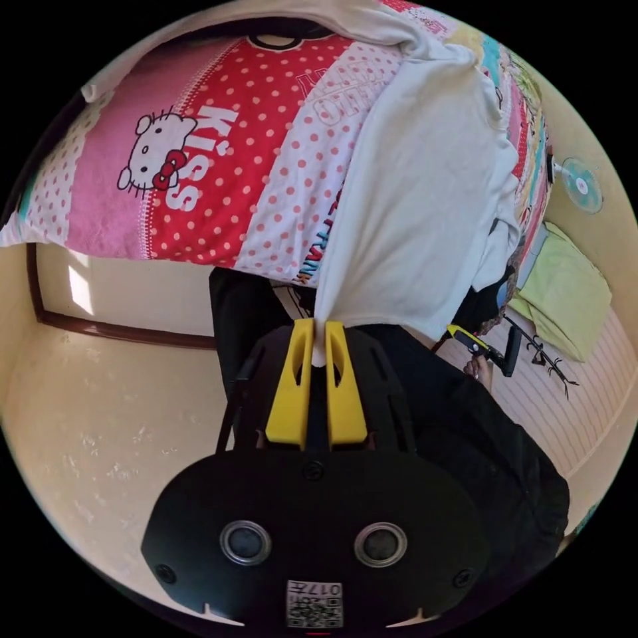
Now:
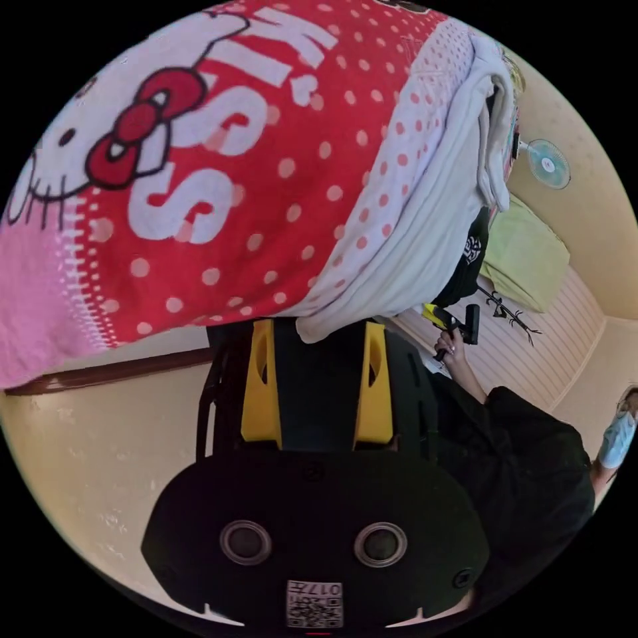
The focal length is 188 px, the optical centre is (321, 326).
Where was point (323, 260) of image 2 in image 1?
[246, 224]
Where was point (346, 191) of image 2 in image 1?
[252, 187]
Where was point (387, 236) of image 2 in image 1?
[298, 213]
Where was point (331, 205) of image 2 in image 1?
[246, 195]
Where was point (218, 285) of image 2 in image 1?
[193, 229]
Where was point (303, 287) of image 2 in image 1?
[237, 239]
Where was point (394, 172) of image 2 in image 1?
[295, 172]
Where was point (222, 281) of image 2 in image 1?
[195, 228]
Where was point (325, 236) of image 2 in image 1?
[244, 211]
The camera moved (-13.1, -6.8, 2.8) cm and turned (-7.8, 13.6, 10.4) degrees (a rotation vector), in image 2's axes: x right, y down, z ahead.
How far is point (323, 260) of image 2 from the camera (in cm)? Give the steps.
Match in image 1: (246, 224)
Lens distortion: too large to triangulate
Depth by eye ≈ 9.8 cm
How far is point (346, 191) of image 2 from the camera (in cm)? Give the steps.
Match in image 1: (252, 187)
Lens distortion: too large to triangulate
Depth by eye ≈ 7.6 cm
